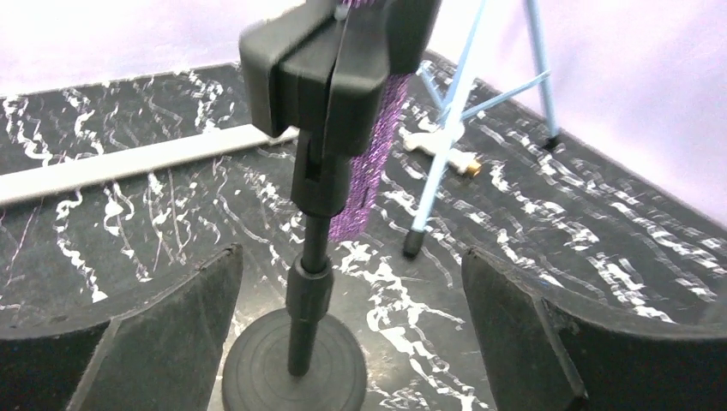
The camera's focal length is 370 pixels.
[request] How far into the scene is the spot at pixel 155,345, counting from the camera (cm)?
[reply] Maybe 8.6 cm.
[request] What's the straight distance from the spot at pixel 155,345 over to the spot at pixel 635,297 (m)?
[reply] About 0.487 m, straight-line.
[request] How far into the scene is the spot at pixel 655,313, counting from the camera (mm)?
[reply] Close to 398 mm.
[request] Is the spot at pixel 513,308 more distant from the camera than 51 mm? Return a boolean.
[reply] true
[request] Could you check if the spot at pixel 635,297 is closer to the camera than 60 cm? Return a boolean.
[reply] true
